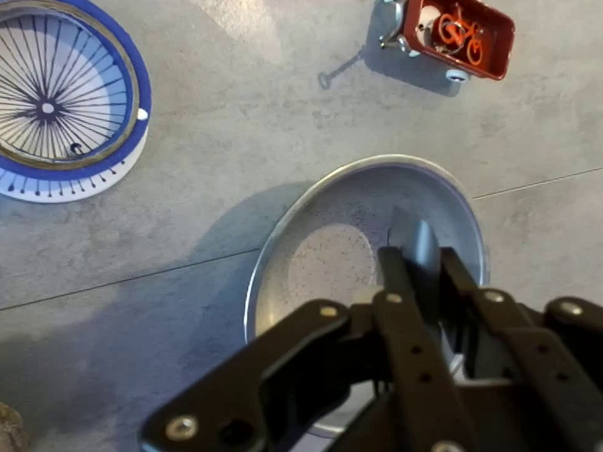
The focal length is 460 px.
(1) Please compute the straight-line distance between the white disc located at 53,191 and the spot at pixel 208,136. Tell me briefly.
Solution: approx 0.099 meters
(2) Compute the depth of the spot at pixel 263,223 in camera coordinates. Tell me briefly.
Solution: The depth is 0.348 meters.
(3) Find the distance between the spot at pixel 546,336 and the spot at pixel 19,333. Tell me briefly.
Solution: Close to 0.299 meters.
(4) Camera distance of the spot at pixel 59,357? Tell me briefly.
Solution: 0.303 meters, roughly.
(5) How far would I have to move to get from the spot at pixel 153,193 to the spot at pixel 263,223 in a straight line? Tell me briefly.
Solution: I'd say 0.081 meters.
